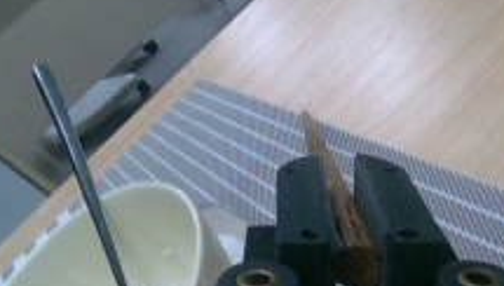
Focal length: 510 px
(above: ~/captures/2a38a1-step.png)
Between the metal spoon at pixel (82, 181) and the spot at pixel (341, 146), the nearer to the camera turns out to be the metal spoon at pixel (82, 181).
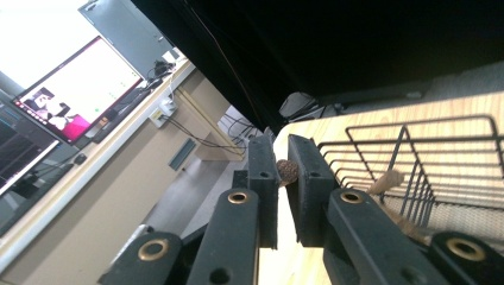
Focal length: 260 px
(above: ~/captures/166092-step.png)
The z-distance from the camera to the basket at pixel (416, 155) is 23.6 centimetres.
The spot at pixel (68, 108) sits 147.1 centimetres from the camera.
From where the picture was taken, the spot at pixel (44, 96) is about 140.0 centimetres away.
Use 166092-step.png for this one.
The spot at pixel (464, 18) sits 95.4 centimetres from the camera.
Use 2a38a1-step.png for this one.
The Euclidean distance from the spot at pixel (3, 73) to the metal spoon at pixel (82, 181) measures 126.0 centimetres.
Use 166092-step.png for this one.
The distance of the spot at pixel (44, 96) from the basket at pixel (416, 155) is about 175.8 centimetres.
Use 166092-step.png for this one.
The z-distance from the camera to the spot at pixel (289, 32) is 132.4 centimetres.
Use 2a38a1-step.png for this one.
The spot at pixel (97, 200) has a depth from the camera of 23.5 centimetres.
